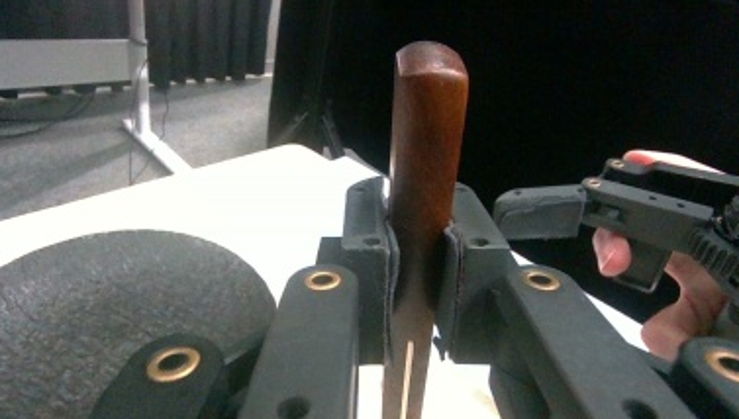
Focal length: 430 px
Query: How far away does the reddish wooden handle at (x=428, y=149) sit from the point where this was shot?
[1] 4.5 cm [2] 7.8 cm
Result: 2
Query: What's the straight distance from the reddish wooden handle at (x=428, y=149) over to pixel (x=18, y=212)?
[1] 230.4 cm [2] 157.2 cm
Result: 2
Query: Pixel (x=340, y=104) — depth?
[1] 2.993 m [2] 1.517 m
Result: 2
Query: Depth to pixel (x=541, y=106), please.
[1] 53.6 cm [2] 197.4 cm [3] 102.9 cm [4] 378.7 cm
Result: 3
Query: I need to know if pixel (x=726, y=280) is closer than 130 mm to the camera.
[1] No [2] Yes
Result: 1
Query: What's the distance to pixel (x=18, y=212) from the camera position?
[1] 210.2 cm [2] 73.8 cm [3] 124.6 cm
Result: 3
